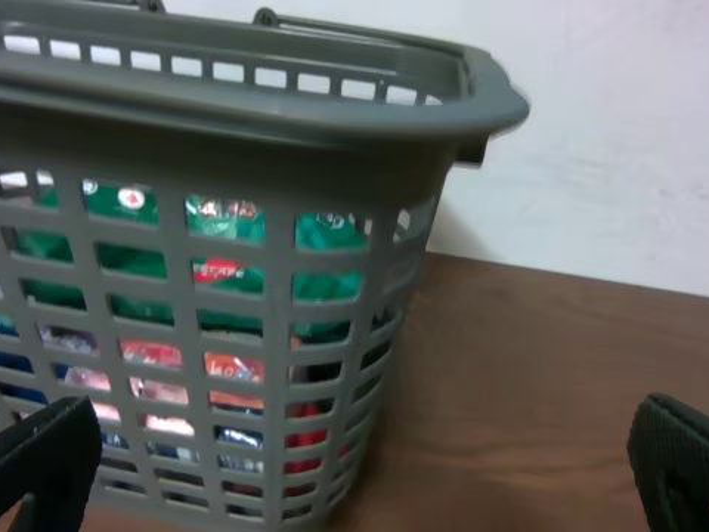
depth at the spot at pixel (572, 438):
39.2 cm
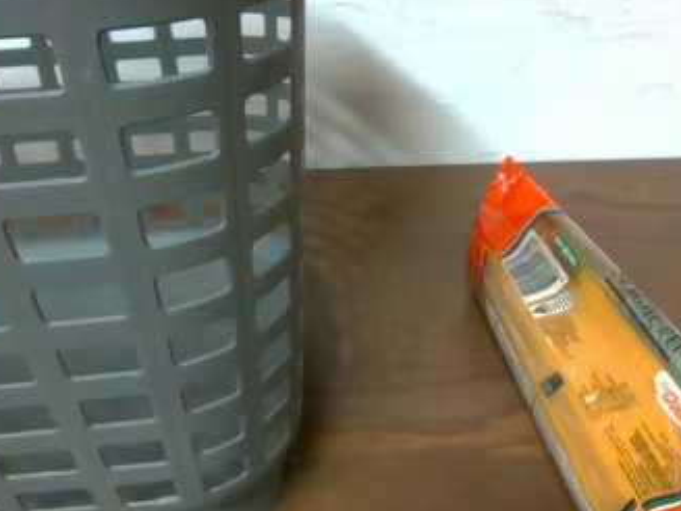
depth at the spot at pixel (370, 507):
29.6 cm
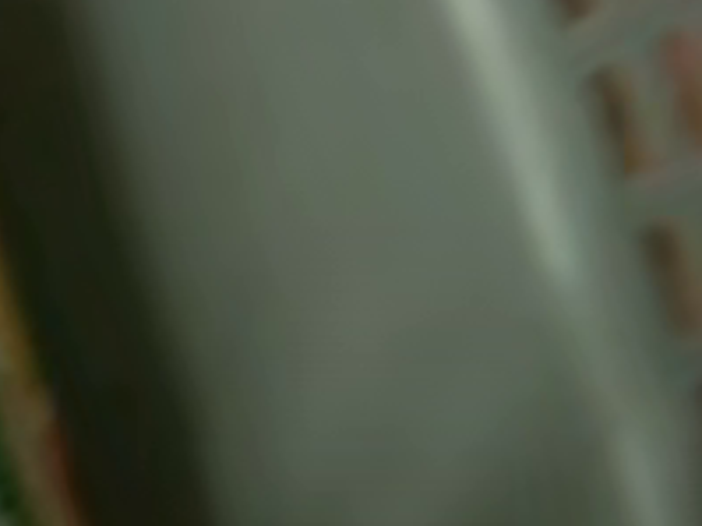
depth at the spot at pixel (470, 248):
29.0 cm
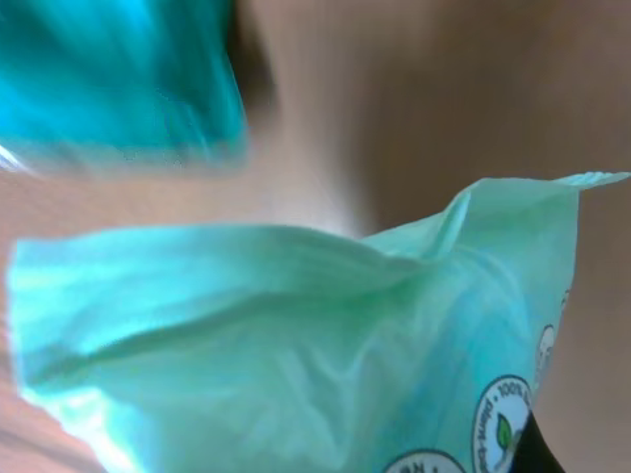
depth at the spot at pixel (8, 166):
22.4 cm
